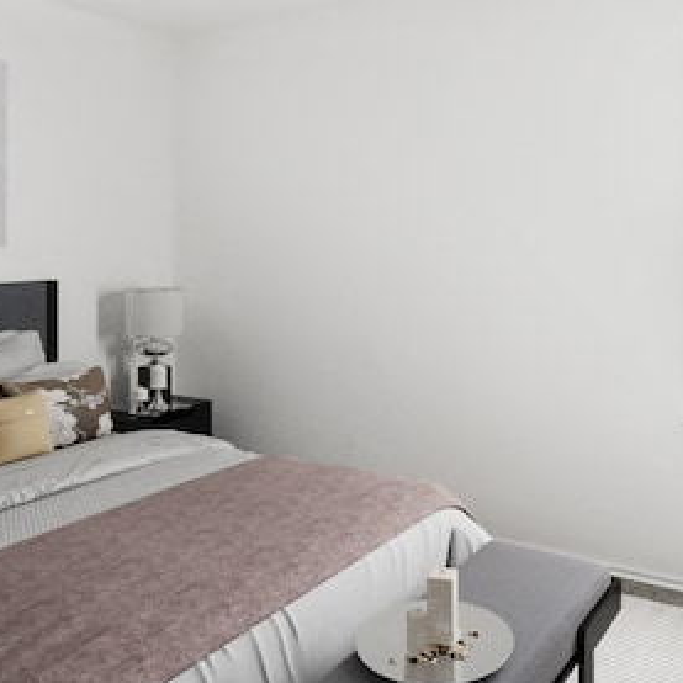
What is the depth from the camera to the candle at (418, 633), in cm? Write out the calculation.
Edges: (419, 603), (418, 656)
Physical size across the line of sight ≈ 12.2 cm
Apparent size = √((419 - 418)² + (656 - 603)²) = 53 px
Focal length ≈ 820 px
Distance from the camera = focal length · physical size / apparent size = 820 · 12.2 / 53 = 188.8 cm
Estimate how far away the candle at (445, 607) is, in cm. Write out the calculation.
Edges: (442, 568), (444, 647)
Physical size across the line of sight ≈ 18.1 cm
Apparent size = √((444 - 442)² + (647 - 568)²) = 79 px
Distance from the camera = focal length · physical size / apparent size = 820 · 18.1 / 79 = 187.9 cm
